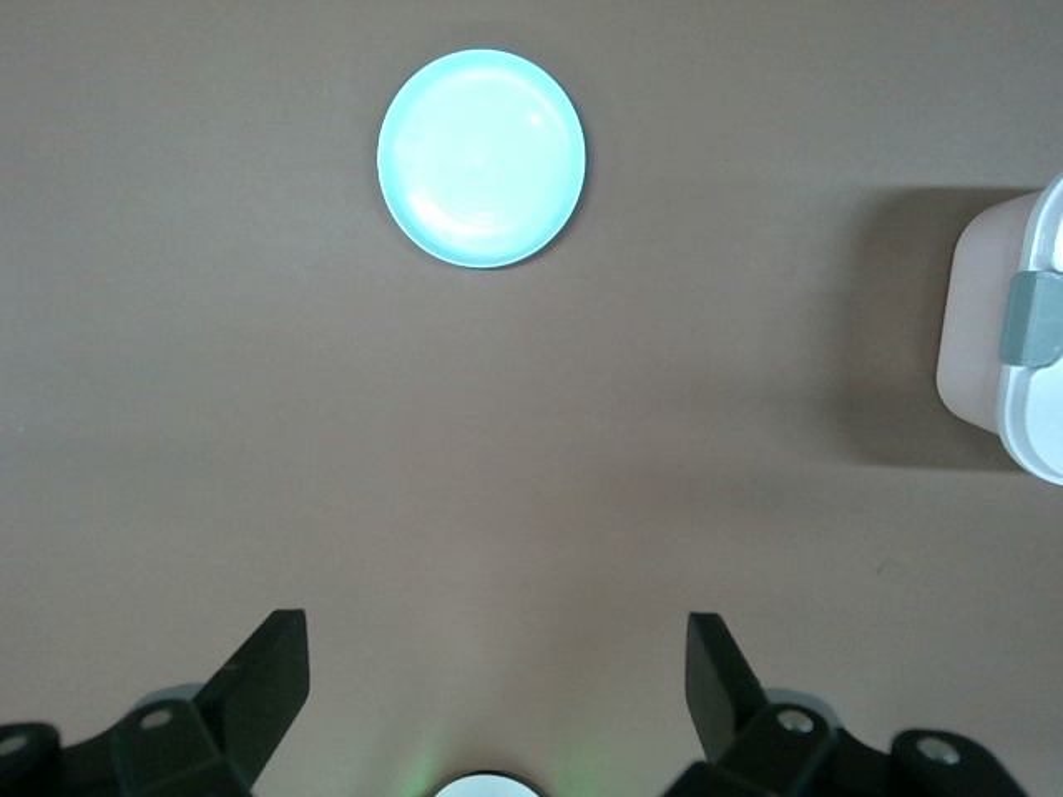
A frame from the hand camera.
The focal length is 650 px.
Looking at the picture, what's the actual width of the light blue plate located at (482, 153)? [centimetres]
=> 18.5 cm
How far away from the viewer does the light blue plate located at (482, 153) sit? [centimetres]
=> 57.6 cm
